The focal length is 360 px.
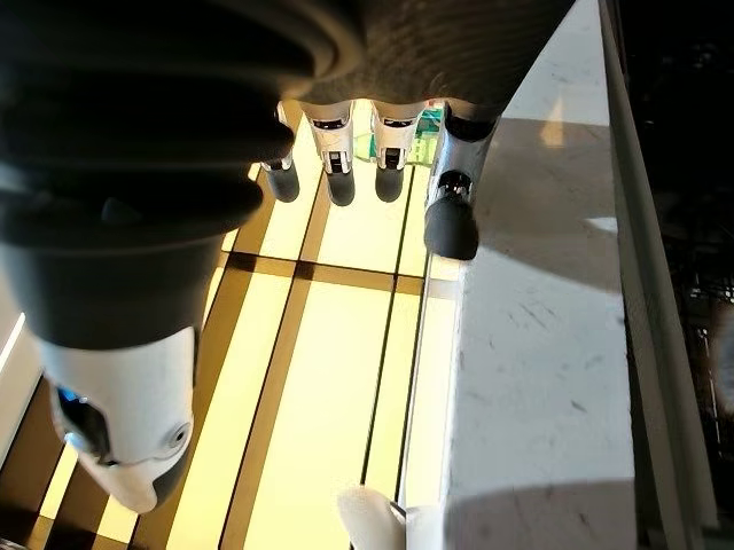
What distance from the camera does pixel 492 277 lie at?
9.3cm

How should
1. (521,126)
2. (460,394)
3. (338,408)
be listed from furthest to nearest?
(338,408)
(521,126)
(460,394)

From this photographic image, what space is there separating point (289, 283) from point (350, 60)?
0.847 meters

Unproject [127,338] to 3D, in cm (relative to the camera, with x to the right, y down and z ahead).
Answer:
(-3.9, 0.8, 6.4)

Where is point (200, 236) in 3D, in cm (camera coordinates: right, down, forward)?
(-2.5, -0.9, 6.1)

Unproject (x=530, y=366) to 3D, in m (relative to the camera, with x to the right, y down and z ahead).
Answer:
(0.042, 0.017, 0.084)

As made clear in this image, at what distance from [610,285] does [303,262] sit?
0.826 meters

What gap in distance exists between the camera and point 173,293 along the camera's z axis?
0.210ft

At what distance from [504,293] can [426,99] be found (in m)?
0.050

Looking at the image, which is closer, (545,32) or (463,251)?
(545,32)

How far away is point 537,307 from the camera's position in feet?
0.292

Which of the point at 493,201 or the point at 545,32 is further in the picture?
the point at 493,201

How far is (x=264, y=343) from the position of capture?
0.854 meters

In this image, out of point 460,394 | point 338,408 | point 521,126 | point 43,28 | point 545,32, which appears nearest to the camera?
point 43,28

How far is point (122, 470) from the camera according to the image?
0.251ft

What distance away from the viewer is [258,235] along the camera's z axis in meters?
0.915

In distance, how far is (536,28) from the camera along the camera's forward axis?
63 mm

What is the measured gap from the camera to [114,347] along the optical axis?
0.211ft

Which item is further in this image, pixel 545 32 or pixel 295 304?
pixel 295 304

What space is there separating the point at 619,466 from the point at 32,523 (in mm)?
1096

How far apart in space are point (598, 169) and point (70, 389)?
0.135m

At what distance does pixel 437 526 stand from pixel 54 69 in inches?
4.29

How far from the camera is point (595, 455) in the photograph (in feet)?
0.250
